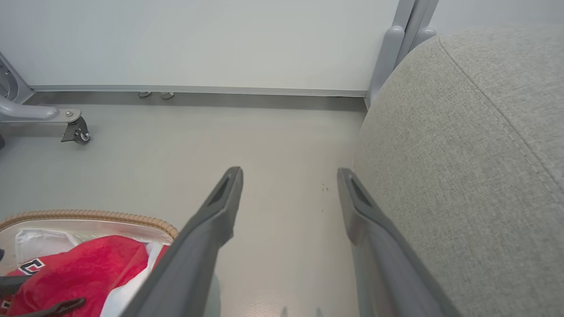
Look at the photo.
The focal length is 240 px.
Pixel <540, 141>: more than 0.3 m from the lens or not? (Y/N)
N
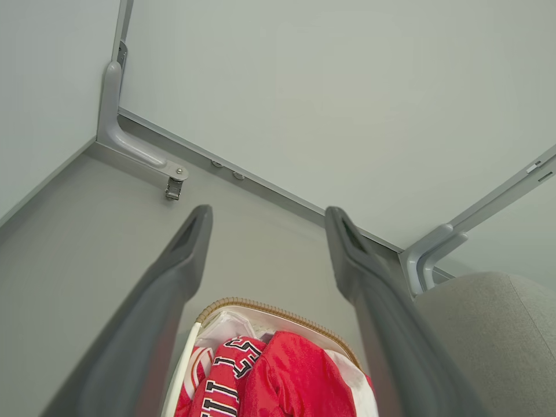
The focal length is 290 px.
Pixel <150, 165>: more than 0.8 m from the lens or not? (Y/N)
N
